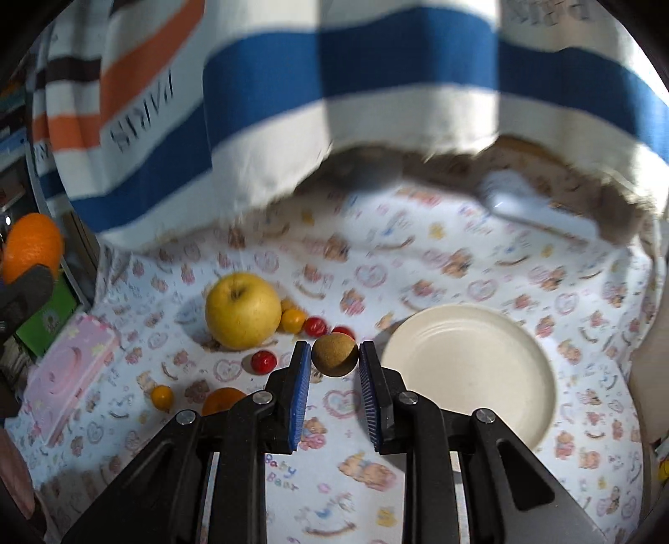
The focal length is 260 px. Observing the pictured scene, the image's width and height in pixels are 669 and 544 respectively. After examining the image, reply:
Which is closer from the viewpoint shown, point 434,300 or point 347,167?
point 347,167

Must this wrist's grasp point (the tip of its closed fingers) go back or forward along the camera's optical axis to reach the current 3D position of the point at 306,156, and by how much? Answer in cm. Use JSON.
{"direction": "forward", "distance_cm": 3.0}

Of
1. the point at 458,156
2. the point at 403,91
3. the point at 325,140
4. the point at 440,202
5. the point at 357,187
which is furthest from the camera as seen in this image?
the point at 458,156

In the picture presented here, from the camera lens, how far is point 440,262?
0.831 feet

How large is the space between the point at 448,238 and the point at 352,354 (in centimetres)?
17.2

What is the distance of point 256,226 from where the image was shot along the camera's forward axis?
28.3cm

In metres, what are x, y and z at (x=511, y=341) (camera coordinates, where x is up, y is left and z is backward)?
(-0.068, -0.205, -0.240)

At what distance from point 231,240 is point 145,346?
7.71 inches

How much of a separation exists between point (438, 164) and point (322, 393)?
30.0cm

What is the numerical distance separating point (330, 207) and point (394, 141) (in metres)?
0.101

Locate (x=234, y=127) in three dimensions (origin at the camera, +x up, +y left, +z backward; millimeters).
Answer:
(92, 59, -124)

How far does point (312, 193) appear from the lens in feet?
0.838

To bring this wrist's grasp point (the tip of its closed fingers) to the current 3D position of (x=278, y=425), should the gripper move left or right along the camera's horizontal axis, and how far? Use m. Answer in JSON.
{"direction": "left", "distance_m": 0.019}

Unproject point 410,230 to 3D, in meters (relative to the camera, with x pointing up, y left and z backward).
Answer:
(0.050, -0.074, -0.239)

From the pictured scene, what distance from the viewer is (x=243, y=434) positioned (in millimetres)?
61

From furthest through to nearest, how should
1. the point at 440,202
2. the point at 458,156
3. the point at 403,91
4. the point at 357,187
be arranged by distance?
1. the point at 458,156
2. the point at 357,187
3. the point at 440,202
4. the point at 403,91

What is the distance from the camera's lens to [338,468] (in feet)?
0.570

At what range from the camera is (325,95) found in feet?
0.510

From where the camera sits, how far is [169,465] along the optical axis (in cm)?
4.4

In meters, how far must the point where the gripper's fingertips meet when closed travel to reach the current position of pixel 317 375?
0.136

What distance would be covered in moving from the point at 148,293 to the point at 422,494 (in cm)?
49.9

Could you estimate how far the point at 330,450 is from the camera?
0.616 feet

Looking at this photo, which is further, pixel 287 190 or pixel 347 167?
pixel 347 167

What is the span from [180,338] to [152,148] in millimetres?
240

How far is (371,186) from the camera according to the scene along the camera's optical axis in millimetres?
243

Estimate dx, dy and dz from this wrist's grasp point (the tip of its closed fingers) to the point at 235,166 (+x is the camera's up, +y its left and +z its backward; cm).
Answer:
(10.7, 6.2, -0.9)

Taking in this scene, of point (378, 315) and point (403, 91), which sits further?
point (378, 315)
